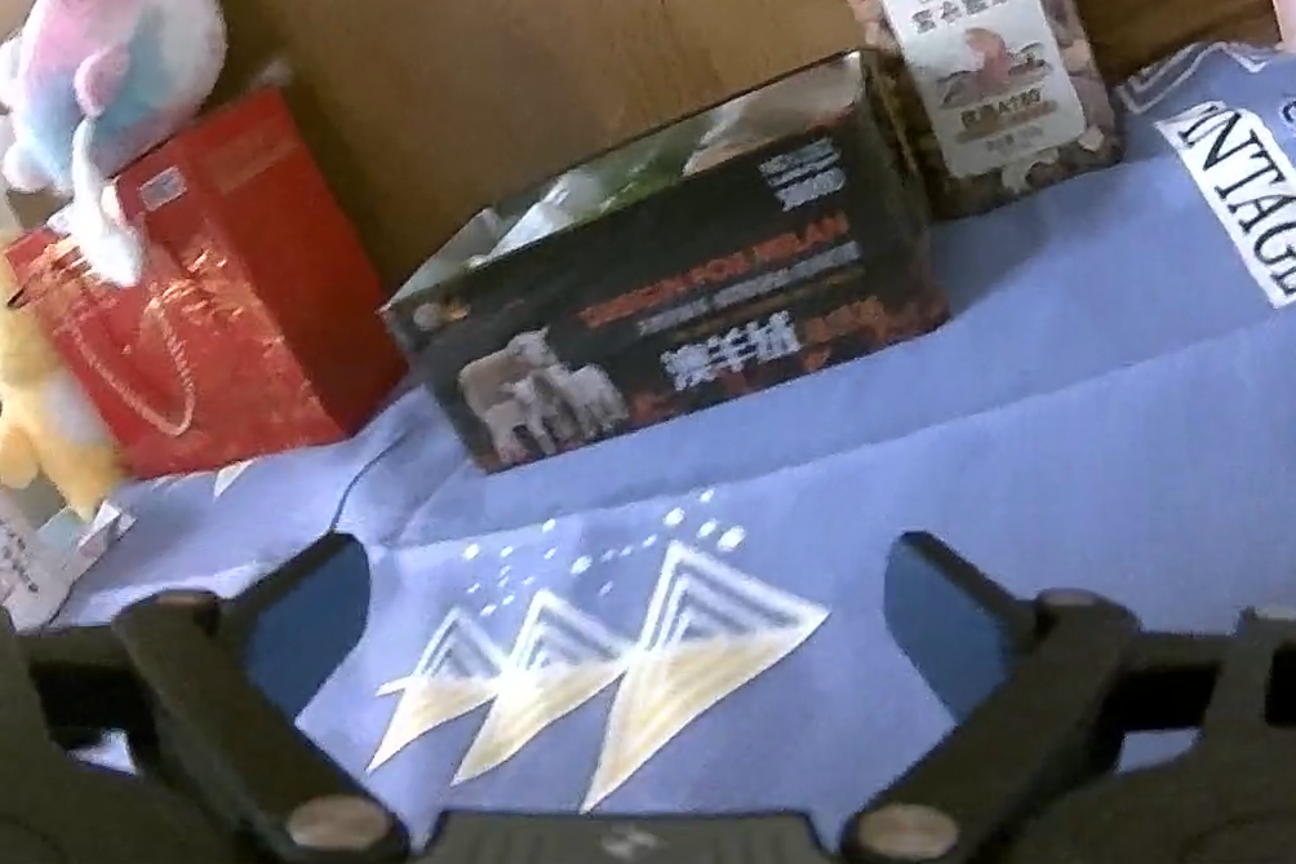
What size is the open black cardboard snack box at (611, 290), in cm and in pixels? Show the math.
Actual size ≈ 20.3 cm
Edges: (411, 364), (917, 180)
Apparent size = √((917 − 411)² + (364 − 180)²) = 538 px
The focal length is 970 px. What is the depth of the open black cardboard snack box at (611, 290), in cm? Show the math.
Distance = focal length × actual size ÷ apparent size = 970 × 20.3 ÷ 538 = 36.6 cm
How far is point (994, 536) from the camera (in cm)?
21.6
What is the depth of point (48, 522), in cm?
63.4
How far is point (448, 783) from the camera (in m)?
0.233
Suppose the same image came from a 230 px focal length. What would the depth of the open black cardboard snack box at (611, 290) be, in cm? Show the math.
Distance = focal length × actual size ÷ apparent size = 230 × 20.3 ÷ 538 = 8.7 cm
